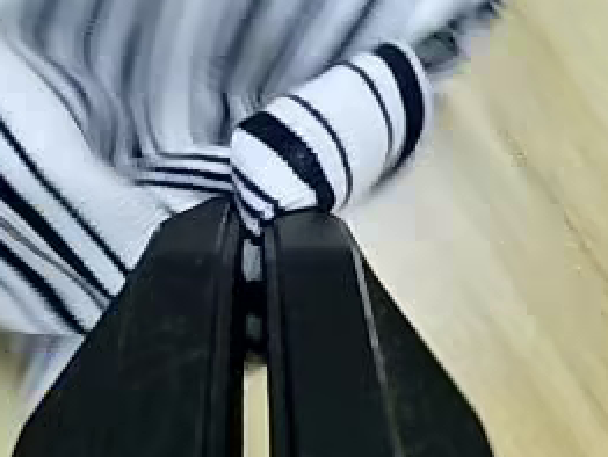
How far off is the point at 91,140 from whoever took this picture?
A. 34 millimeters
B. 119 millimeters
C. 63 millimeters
B. 119 millimeters
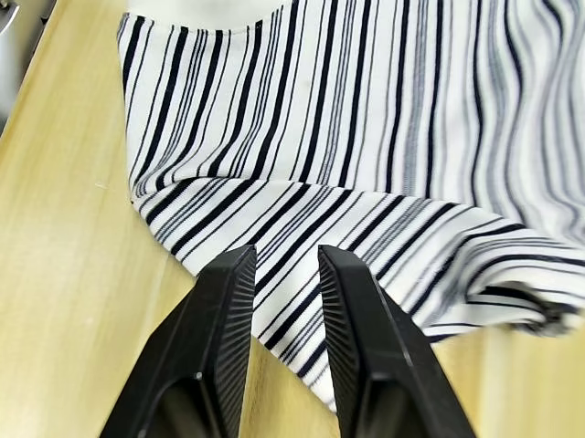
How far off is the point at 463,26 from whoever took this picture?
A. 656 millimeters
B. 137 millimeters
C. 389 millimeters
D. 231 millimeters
B. 137 millimeters
